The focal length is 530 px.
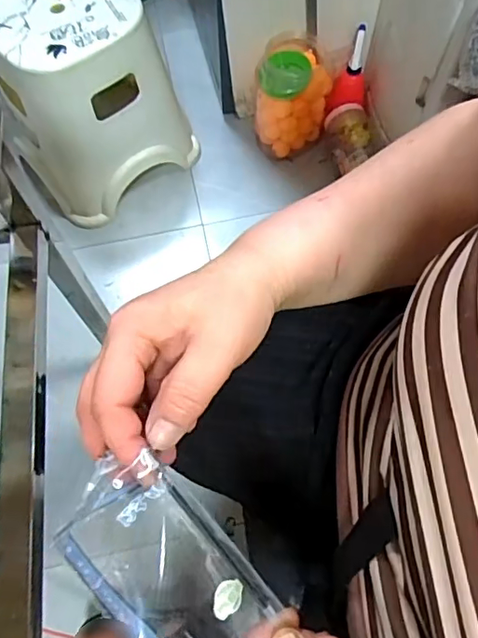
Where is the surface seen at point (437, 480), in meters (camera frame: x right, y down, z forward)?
(0.073, 0.059, 0.199)

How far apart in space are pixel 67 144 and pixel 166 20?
63.1 cm

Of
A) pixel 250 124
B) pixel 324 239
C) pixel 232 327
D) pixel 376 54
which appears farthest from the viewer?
pixel 250 124

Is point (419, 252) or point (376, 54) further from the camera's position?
point (376, 54)

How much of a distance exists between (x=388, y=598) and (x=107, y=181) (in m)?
0.97

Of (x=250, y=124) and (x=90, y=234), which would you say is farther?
(x=250, y=124)

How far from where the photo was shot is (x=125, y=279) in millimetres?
1129

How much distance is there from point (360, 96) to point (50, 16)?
650 mm

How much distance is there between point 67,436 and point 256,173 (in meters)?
0.70

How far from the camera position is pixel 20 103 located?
952 millimetres

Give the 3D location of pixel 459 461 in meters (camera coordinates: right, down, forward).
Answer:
(0.077, 0.050, 0.189)

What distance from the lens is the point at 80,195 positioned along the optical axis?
1.11 meters

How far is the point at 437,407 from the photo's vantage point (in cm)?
20.0

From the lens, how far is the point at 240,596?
245mm

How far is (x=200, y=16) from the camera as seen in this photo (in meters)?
1.30

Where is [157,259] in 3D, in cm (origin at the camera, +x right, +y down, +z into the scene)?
(-17.7, -13.1, 116.1)

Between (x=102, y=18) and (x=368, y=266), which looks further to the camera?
(x=102, y=18)

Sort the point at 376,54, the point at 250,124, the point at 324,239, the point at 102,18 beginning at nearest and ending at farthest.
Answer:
the point at 324,239 → the point at 102,18 → the point at 376,54 → the point at 250,124

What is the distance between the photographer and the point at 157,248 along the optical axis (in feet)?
3.80

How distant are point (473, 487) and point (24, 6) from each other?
1060mm

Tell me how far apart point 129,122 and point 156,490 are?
3.029 feet

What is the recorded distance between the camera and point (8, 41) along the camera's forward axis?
35.08 inches

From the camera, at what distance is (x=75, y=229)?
44.90 inches
